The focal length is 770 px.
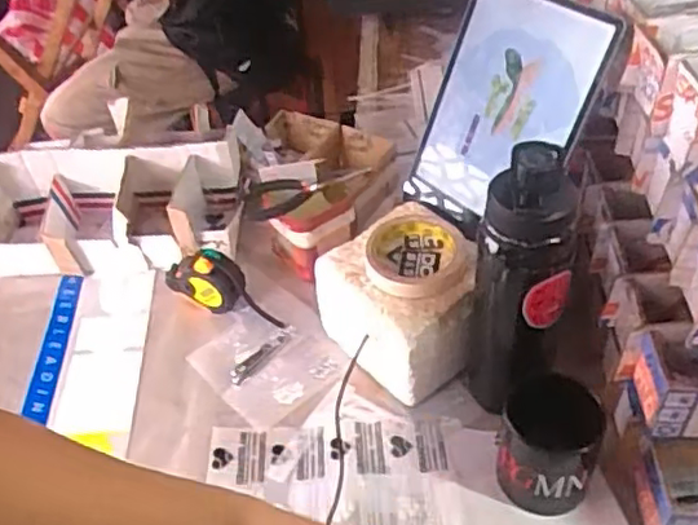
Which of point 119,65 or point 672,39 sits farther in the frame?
point 119,65

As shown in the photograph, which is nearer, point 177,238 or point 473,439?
point 473,439

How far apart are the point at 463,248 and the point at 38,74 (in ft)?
5.397

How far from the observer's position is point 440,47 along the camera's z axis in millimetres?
1397

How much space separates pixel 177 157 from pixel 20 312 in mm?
267

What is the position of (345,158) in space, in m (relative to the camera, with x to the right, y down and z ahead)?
(-0.004, -0.139, 1.024)

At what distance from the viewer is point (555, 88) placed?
0.682m

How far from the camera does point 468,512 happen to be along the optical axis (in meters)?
0.680

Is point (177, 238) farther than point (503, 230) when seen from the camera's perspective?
Yes

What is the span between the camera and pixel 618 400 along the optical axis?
716mm

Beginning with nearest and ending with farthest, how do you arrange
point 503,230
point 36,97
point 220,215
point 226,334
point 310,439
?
point 503,230 < point 310,439 < point 226,334 < point 220,215 < point 36,97

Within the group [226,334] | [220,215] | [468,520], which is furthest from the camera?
[220,215]

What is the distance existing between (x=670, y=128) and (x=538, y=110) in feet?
0.401

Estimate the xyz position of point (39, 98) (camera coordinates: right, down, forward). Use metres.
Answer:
(-0.832, -0.439, 2.027)

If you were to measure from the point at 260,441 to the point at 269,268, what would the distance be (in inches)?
10.07

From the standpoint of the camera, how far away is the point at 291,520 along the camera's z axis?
1.541 ft

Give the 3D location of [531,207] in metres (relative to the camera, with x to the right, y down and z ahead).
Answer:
(0.138, -0.041, 0.583)

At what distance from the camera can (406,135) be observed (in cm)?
116.2

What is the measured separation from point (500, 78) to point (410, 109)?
49.4cm

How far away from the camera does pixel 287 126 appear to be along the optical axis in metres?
1.032

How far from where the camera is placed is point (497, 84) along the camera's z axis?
2.452ft

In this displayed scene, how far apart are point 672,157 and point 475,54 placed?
223 millimetres

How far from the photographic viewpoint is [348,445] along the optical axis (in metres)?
0.735
